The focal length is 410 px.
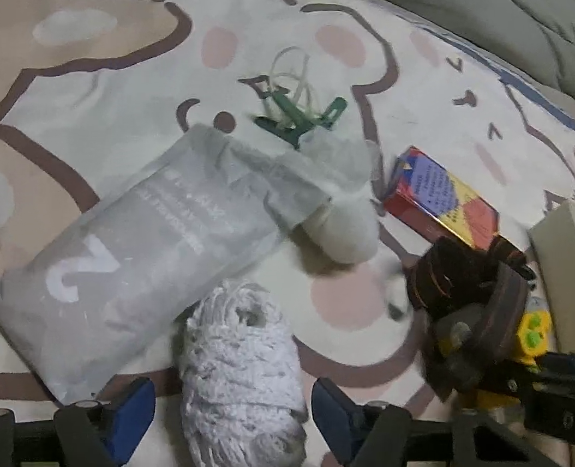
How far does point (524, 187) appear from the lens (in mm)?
357

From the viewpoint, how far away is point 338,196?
20.1 centimetres

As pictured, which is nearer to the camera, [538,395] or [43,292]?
[43,292]

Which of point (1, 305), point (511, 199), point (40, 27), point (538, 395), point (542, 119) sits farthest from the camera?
point (542, 119)

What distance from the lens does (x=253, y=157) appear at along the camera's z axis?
19.4cm

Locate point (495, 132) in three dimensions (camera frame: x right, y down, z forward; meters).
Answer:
(0.217, -0.110, 0.377)

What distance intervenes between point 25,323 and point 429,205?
23.2 cm

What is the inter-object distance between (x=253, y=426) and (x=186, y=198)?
9.9 cm

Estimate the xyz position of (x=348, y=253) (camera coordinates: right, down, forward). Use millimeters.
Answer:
(30, 9, 200)

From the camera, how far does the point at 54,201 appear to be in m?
0.179

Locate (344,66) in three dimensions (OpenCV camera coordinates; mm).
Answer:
(50, -139, 318)

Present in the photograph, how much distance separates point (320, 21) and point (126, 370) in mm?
319

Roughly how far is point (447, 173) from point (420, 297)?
113mm

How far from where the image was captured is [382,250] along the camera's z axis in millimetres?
237

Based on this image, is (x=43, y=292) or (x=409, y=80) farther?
(x=409, y=80)

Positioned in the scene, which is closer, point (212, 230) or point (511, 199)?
point (212, 230)

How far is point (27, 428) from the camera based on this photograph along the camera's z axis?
7.5 cm

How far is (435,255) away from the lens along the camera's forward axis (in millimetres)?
209

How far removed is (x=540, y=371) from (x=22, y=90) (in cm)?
33.4

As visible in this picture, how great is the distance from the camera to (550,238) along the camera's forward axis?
0.295 metres

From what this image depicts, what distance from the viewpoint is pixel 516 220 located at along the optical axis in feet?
1.052

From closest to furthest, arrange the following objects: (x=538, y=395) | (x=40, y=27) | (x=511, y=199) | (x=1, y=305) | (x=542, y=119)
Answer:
(x=1, y=305) → (x=538, y=395) → (x=40, y=27) → (x=511, y=199) → (x=542, y=119)

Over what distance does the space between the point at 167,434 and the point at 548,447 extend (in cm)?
25.0
